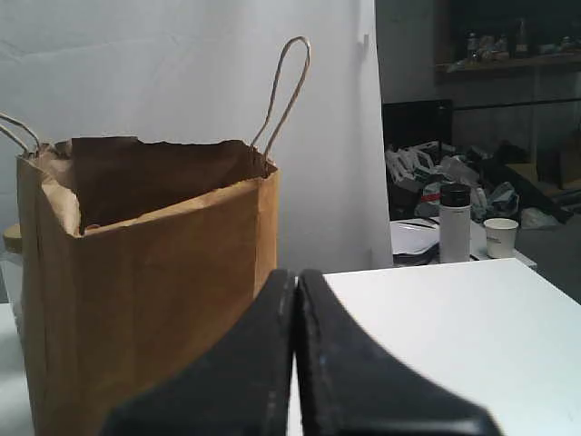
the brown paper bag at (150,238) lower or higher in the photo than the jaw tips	higher
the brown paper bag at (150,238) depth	246 millimeters
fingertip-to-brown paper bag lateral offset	77 millimeters left
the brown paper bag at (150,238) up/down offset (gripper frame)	32 millimeters down
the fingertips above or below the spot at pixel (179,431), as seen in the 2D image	above
